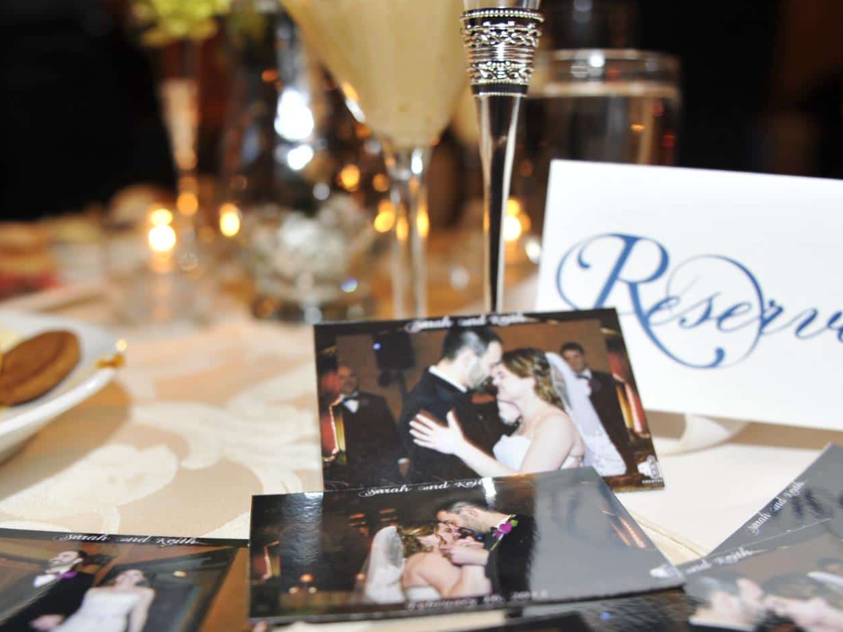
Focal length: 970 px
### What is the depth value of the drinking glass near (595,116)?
40.9 centimeters.

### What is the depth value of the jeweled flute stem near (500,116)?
31.1 centimeters.

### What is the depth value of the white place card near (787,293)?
30.8 centimeters.

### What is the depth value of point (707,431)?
31.2 centimeters.

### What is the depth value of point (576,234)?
32.3 centimeters.

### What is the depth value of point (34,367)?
33.4 centimeters.

